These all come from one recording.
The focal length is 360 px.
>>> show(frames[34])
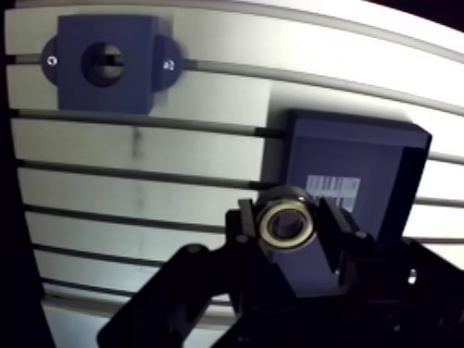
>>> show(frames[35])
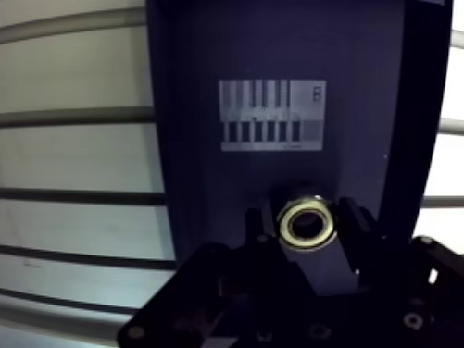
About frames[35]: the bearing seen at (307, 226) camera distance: 178 millimeters.
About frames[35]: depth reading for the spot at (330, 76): 157 millimeters.
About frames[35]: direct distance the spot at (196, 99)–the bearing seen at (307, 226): 84 millimeters.
